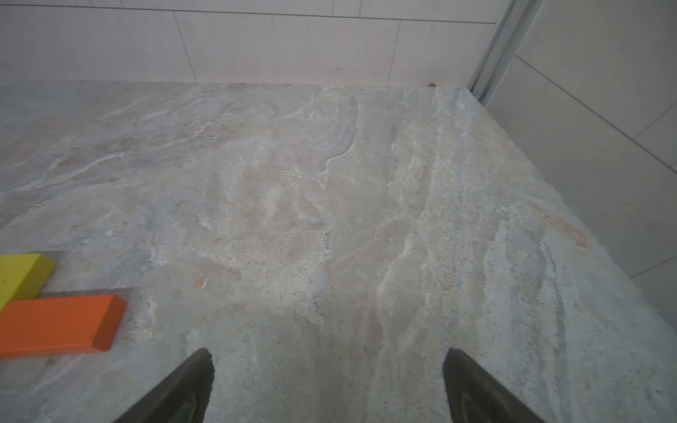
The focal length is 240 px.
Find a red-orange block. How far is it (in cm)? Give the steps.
Pixel: (48, 326)
Opposite edges: (60, 298), (64, 354)
Size in pixels = sqrt((64 - 60)^2 + (354 - 298)^2) = 56 px
True size ≈ 3.5 cm
Distance = focal length * true size / size in pixels = 240 * 3.5 / 56 = 15.0 cm
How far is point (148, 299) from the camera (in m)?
0.168
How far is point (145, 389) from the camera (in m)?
0.137
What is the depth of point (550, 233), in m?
0.215
